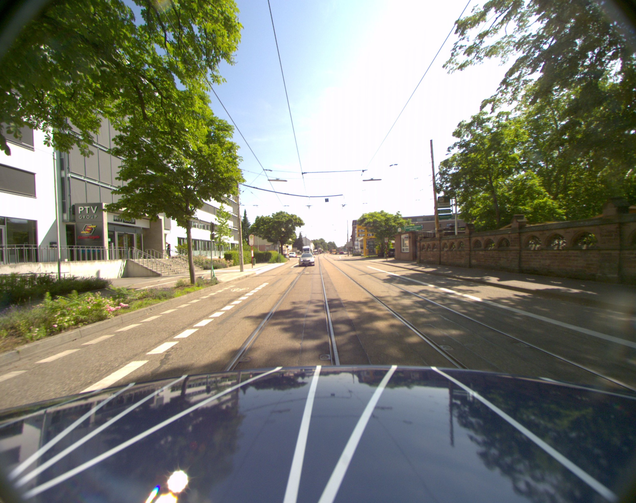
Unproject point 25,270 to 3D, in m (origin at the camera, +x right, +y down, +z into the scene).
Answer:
(-14.02, 0.78, 10.68)

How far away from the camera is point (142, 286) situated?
1242 cm

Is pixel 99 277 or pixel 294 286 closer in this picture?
pixel 294 286

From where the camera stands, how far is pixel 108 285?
510 inches

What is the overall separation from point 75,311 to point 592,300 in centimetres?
1351

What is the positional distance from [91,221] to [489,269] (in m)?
26.0

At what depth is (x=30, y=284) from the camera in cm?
856

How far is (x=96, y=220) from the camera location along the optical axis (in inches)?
620

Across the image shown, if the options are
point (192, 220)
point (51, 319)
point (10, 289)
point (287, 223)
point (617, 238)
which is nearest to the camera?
point (51, 319)

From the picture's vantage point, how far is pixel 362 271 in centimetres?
1791

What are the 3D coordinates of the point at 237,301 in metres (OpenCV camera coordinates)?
(-3.05, 1.75, 8.30)

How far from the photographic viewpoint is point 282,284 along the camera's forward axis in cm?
1219

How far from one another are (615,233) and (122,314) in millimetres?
15655

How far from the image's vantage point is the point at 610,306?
5.69m

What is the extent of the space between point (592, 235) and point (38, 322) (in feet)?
52.1

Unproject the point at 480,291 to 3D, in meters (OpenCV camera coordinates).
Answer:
(6.31, 1.46, 8.74)

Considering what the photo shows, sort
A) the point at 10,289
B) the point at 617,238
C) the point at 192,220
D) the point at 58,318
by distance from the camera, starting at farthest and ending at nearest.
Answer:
the point at 192,220, the point at 10,289, the point at 617,238, the point at 58,318

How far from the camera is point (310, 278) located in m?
13.2

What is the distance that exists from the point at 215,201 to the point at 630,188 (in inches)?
1436

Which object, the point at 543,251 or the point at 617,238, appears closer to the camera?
the point at 617,238

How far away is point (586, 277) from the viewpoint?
8.13 meters

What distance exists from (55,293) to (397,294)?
13.5 metres
